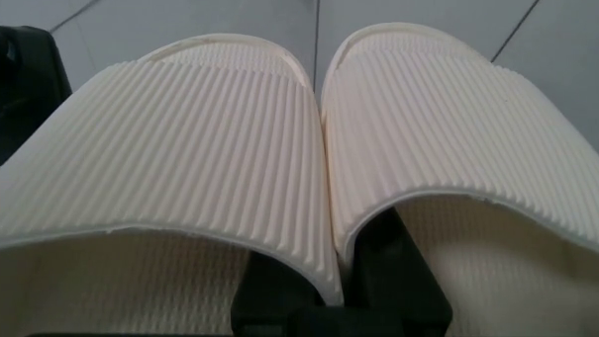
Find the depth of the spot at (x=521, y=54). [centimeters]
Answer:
26.1 centimeters.
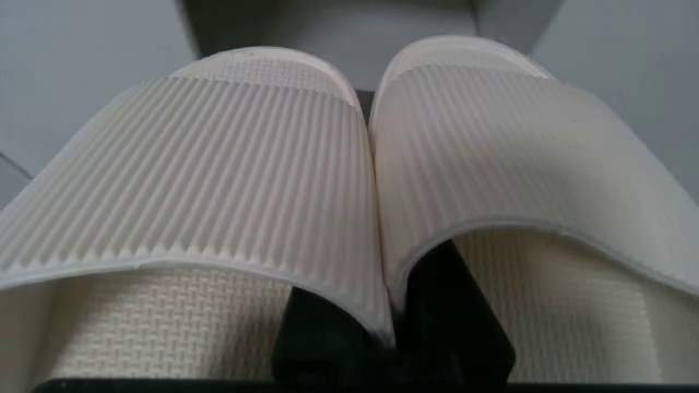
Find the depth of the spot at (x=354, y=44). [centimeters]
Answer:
40.1 centimeters.
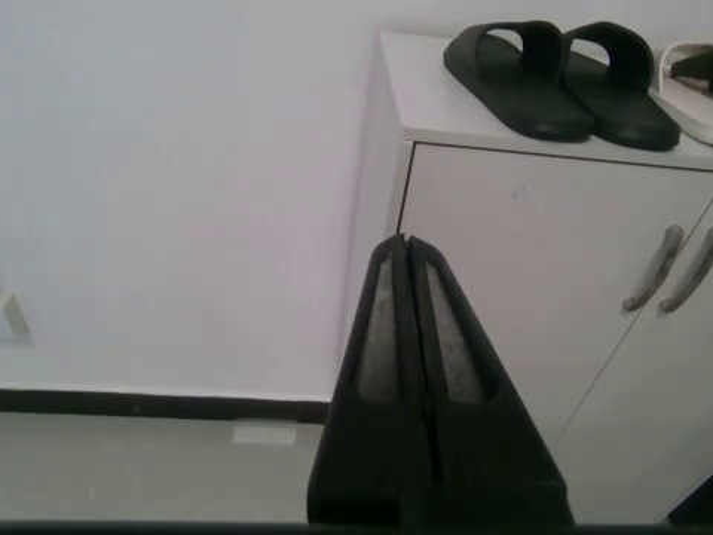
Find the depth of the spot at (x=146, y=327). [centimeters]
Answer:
90.4 centimeters.
